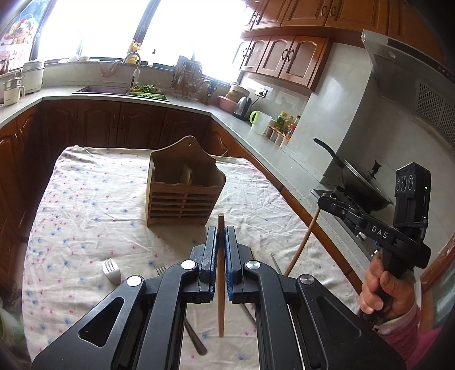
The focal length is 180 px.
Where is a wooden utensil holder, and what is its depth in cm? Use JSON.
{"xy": [185, 193], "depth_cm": 33.6}
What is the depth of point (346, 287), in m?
0.365
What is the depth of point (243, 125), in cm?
137.4
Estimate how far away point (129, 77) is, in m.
1.299
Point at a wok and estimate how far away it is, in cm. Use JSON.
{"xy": [361, 182], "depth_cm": 54.5}
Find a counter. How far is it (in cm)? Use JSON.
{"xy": [284, 168], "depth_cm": 82.6}
